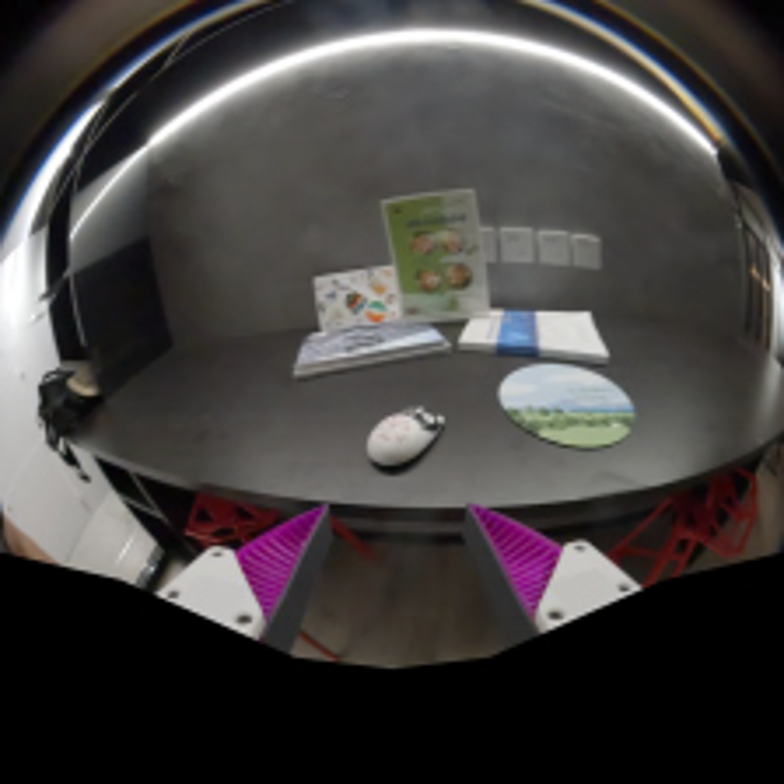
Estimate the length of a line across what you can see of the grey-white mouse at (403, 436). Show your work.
Real size ≈ 6.1 cm
Opposite edges: (384, 417), (421, 454)
Size in pixels = √((421 − 384)² + (454 − 417)²) = 52 px
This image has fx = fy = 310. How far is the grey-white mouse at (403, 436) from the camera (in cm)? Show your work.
Distance from the camera = focal length × real size ÷ size in pixels = 310 × 6.1 ÷ 52 = 36.4 cm
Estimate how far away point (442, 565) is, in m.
1.24
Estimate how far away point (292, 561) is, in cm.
10.2
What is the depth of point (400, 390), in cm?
48.2
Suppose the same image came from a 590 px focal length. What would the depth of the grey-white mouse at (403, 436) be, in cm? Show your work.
Distance from the camera = focal length × real size ÷ size in pixels = 590 × 6.1 ÷ 52 = 69.2 cm
